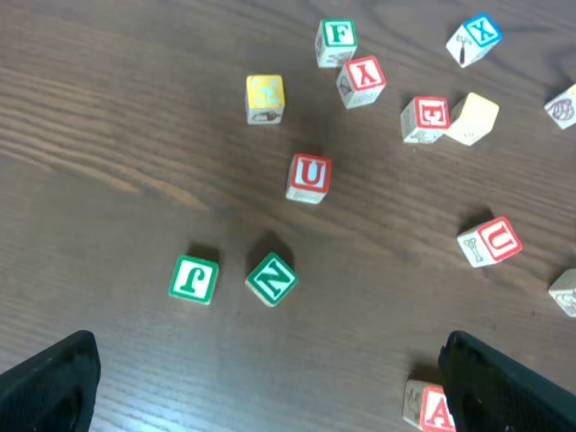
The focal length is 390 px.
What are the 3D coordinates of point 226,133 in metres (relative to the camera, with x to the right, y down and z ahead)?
(-0.055, -0.073, 0.344)

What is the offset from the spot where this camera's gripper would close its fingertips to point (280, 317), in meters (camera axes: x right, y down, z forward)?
(-0.001, 0.047, 0.217)

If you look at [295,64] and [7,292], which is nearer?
[7,292]

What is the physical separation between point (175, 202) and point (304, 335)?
0.151 metres

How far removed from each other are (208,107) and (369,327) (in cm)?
23.5

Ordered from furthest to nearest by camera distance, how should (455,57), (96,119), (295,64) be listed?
1. (455,57)
2. (295,64)
3. (96,119)

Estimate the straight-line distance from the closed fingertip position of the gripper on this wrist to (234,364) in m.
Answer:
0.222

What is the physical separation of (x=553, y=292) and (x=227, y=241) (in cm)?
28.2

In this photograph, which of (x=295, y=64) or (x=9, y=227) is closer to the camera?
(x=9, y=227)

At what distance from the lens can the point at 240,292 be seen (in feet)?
1.025

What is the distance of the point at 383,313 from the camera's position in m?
0.325

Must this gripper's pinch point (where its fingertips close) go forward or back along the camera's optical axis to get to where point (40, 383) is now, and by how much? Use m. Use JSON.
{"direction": "back", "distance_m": 0.022}

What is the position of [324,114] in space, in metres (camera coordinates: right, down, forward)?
(0.033, -0.093, 0.362)

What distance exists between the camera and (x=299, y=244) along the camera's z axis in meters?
0.329

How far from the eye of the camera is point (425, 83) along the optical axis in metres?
0.386

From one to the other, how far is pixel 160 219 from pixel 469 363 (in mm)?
277

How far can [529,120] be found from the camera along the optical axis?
39.2cm

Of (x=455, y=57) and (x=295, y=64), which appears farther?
(x=455, y=57)

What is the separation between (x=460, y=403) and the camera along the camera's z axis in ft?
0.277

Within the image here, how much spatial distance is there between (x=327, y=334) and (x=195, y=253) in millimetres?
125

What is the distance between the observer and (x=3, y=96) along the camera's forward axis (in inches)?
12.74

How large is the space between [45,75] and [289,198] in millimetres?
244

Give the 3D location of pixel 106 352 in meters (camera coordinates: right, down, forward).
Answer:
(-0.138, 0.104, 0.287)

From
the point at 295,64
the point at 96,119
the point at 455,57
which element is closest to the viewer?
the point at 96,119

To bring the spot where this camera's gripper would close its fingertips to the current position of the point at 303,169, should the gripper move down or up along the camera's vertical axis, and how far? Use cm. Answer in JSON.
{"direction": "up", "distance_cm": 7.1}

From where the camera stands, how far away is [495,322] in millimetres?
337

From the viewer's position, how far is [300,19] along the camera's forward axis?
0.385m
